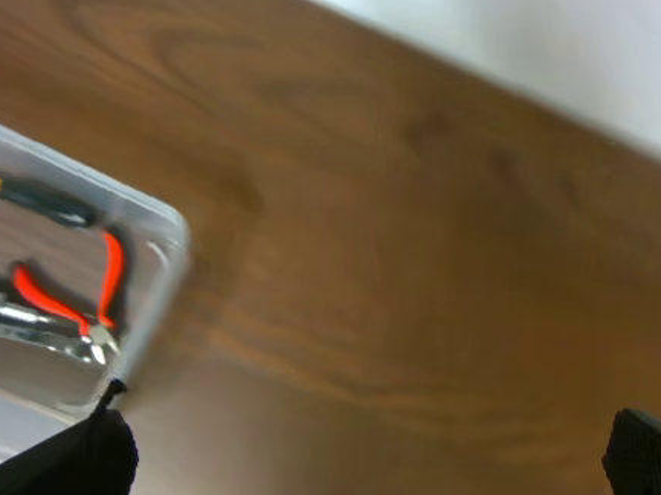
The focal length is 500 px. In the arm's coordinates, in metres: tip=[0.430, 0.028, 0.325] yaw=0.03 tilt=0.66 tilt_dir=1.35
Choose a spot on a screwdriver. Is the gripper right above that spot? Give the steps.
Screwdriver: at (29, 194)
Spot straight below the gripper: (295, 390)
Gap right in the picture ~ -0.217 m
Gap up in the picture ~ 0.152 m
Picture right, in the arm's axes = (cos(yaw), sin(yaw)) = (cos(0.03), sin(0.03)) = (1.000, 0.030)
Picture up, in the arm's axes = (-sin(yaw), cos(yaw)) = (-0.030, 1.000)
Move = gap right * picture right + gap up * picture up = -0.217 * (1.000, 0.030) + 0.152 * (-0.030, 1.000) = (-0.222, 0.145) m
Goal = tip + move = (0.430, 0.028) + (-0.222, 0.145) = (0.208, 0.173) m
Length of the move = sqrt((-0.222)**2 + 0.145**2) = 0.265 m
Lined up (within 0.02 m)? 0.265 >= 0.02, so no
